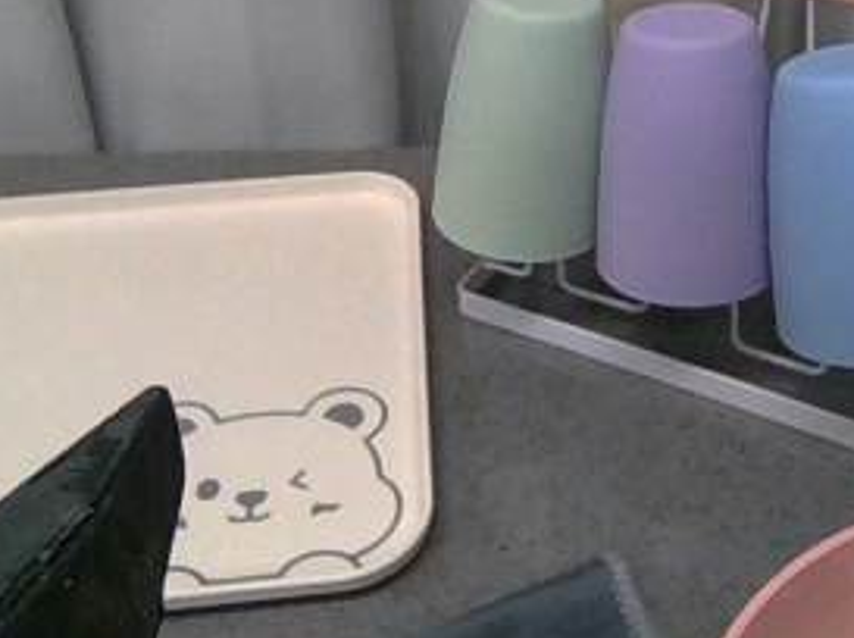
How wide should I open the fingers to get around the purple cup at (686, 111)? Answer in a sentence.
For the purple cup at (686, 111), the width is 63 millimetres.
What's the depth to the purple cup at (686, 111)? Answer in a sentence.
The purple cup at (686, 111) lies at roughly 459 millimetres from the camera.
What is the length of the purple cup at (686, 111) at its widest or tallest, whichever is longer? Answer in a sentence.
The object referred to as the purple cup at (686, 111) is roughly 117 millimetres long.
